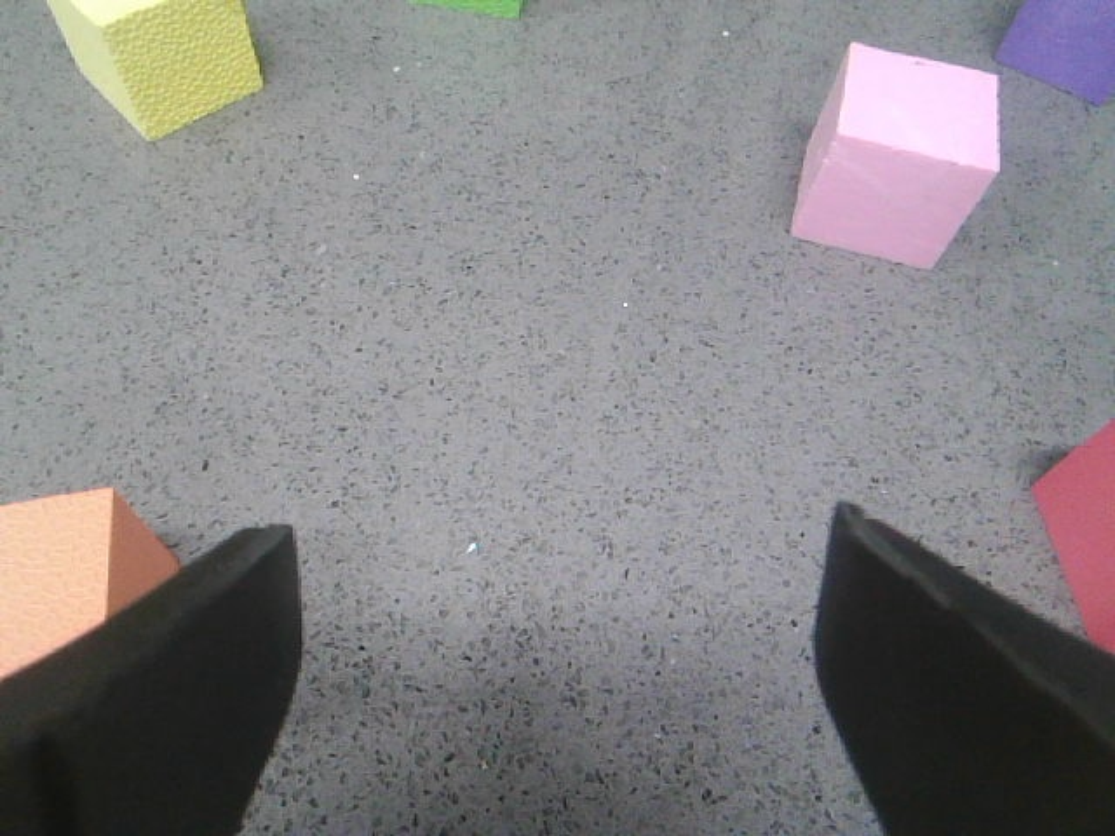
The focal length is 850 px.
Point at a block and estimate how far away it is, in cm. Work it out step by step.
Position in the image: (899, 166)
Edges: (879, 257), (927, 59)
Size in pixels = √((927 − 879)² + (257 − 59)²) = 204 px
Actual size ≈ 8.2 cm
Distance = focal length × actual size ÷ size in pixels = 850 × 8.2 ÷ 204 = 34.2 cm
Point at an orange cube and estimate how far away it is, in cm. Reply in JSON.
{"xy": [79, 556], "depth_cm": 22.1}
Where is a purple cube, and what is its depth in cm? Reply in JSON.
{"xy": [1058, 42], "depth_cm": 43.3}
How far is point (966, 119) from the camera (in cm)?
33.9
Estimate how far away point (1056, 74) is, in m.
0.44
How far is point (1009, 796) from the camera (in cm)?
7.4
